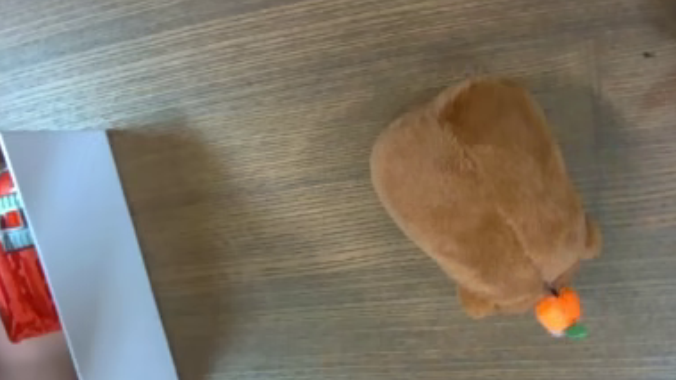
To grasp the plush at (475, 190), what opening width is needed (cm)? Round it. ~7cm.
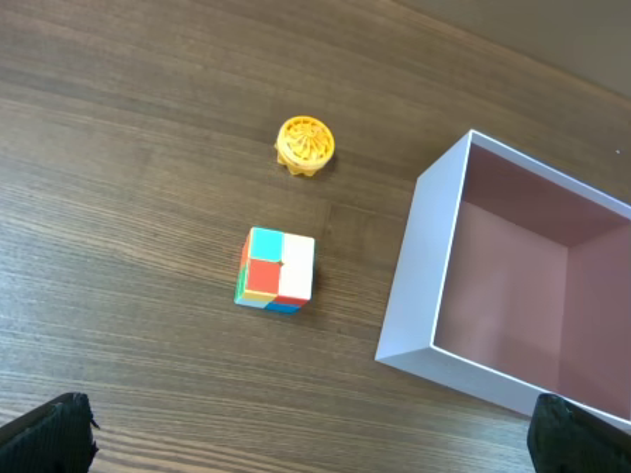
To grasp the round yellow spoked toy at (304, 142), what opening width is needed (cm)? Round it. ~5cm.
